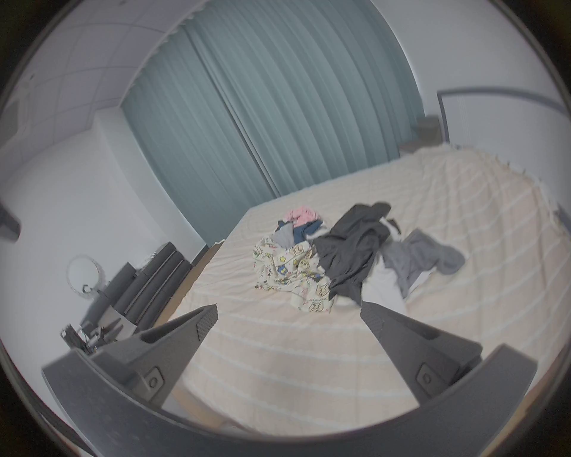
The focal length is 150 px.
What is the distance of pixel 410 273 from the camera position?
0.314 meters

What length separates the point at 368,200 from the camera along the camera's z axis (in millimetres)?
736

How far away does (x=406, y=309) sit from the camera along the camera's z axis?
11.06 inches

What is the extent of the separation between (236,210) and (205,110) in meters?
1.250

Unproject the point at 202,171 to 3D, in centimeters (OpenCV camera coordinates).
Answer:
(-103.5, -71.0, 170.5)

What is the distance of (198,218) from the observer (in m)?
2.162

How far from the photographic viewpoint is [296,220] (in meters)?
0.759

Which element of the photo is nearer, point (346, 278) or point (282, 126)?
point (346, 278)

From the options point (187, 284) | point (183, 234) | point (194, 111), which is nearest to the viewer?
point (194, 111)

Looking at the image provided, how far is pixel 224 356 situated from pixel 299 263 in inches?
16.08

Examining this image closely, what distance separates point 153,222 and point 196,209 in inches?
26.35

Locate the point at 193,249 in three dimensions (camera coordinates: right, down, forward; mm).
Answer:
(-1489, 344, 2239)

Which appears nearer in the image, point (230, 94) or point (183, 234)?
point (230, 94)

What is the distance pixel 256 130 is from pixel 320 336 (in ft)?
5.339

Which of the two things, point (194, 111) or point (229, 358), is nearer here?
point (229, 358)

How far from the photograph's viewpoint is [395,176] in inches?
30.87

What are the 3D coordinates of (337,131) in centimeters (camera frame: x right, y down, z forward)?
(46.8, -87.7, 121.8)

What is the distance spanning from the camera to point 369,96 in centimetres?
97.2

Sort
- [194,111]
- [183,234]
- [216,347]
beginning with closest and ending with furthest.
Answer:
1. [216,347]
2. [194,111]
3. [183,234]

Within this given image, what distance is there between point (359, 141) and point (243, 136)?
1113mm

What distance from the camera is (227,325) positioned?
0.499 m

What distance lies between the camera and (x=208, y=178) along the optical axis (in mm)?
1755

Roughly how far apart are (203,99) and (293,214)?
163.1cm
